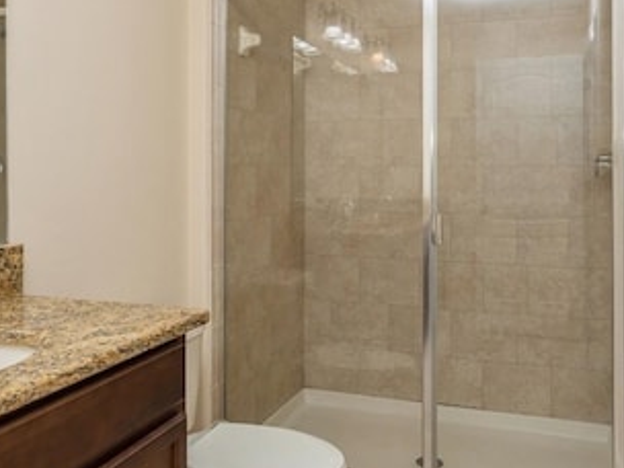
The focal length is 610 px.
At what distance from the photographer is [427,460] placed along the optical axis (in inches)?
96.0

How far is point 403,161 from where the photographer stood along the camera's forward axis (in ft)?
8.59

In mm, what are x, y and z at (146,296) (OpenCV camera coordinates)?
(-577, 211, 2230)

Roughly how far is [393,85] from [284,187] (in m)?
0.70

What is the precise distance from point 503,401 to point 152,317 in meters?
1.96

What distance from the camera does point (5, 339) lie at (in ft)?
4.22

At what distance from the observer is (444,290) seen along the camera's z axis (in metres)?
2.75

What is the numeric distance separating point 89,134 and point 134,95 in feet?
0.89

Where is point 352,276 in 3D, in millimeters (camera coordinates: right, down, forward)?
(196, 190, 2934)

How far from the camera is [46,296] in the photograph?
5.65 feet

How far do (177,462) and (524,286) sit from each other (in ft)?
5.86

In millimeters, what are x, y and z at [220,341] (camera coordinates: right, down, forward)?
(-369, 432, 2610)

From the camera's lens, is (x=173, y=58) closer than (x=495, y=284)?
Yes

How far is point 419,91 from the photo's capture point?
2.49 m

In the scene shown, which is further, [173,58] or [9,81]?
[173,58]

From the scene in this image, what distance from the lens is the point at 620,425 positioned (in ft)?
6.95

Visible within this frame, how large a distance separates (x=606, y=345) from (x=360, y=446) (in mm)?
1098

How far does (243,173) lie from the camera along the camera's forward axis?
104 inches

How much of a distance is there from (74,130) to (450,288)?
1707 millimetres

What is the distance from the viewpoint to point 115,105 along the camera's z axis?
2.01 metres

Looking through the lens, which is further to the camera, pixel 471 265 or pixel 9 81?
pixel 471 265

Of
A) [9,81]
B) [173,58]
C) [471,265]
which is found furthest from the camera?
[471,265]

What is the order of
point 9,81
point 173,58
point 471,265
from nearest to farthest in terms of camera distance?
point 9,81 → point 173,58 → point 471,265
